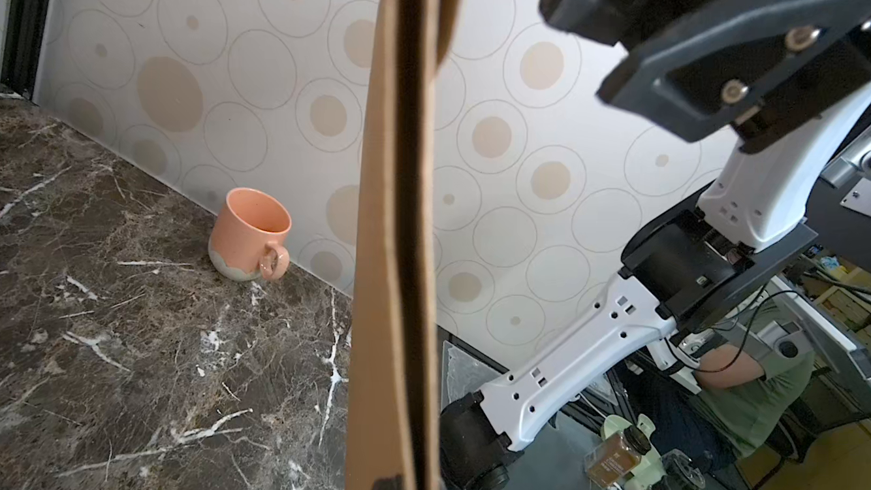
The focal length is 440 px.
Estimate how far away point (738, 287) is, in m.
0.387
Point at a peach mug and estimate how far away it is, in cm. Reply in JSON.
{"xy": [252, 233], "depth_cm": 55.7}
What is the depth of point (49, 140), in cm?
60.0
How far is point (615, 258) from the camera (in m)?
0.719
